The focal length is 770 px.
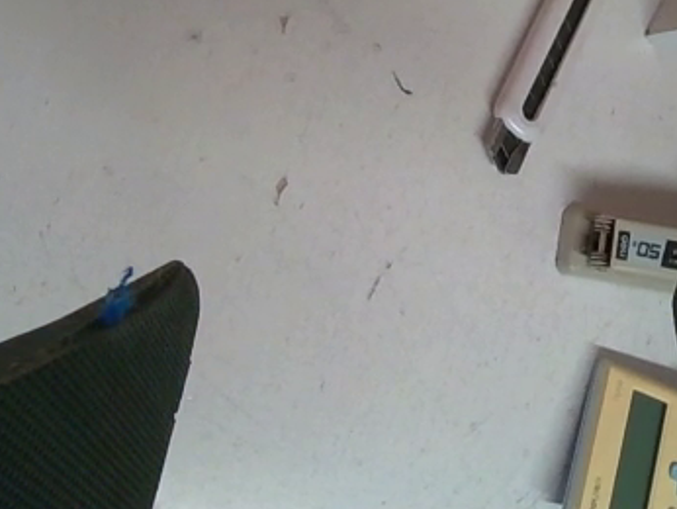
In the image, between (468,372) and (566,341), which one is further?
(566,341)

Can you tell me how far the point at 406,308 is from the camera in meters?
0.322

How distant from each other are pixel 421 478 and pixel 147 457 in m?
0.223

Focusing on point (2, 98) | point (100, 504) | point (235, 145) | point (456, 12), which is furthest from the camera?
point (456, 12)

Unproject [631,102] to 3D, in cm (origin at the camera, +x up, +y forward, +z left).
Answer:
(7.7, 37.1, -14.8)

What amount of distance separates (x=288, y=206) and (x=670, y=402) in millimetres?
215

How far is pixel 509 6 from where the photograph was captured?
1.092 feet

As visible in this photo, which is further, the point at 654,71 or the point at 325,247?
the point at 654,71

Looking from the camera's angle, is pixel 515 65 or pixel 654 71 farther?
pixel 654 71

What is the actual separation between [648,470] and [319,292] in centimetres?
18.5

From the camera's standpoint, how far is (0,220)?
0.838 feet

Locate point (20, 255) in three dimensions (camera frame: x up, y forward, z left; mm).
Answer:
(0, 258, 99)

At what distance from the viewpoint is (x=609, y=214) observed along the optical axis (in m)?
0.368

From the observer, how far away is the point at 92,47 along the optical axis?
26.2 centimetres

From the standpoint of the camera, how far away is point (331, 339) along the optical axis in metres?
0.308

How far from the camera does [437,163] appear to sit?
1.059 feet

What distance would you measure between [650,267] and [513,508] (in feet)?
0.416

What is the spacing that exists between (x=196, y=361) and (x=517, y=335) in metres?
0.146

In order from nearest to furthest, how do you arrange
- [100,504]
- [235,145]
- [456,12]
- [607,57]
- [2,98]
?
[100,504]
[2,98]
[235,145]
[456,12]
[607,57]

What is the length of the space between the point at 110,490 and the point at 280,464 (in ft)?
0.632

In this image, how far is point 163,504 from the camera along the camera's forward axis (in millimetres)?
286

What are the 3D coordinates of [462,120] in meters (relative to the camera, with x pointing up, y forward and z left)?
(0.058, 0.327, -0.054)

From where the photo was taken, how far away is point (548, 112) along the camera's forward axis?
33.5 centimetres
